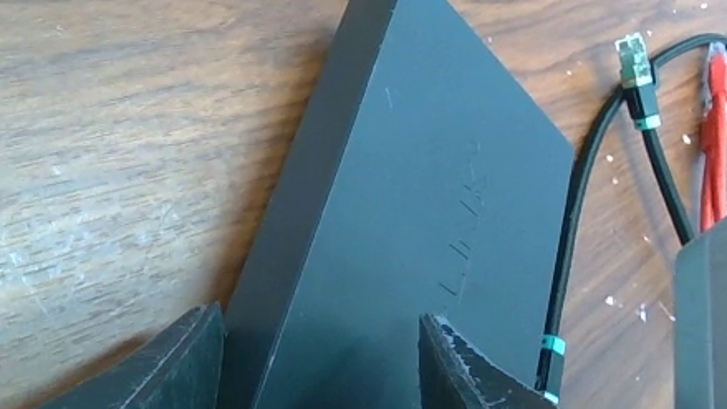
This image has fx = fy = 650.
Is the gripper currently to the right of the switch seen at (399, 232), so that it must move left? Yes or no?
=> no
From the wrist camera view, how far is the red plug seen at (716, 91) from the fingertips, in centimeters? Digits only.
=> 31.5
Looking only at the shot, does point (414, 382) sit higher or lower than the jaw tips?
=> lower
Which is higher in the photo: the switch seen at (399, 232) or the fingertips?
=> the switch seen at (399, 232)
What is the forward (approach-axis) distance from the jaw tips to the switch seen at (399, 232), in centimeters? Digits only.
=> 2.8
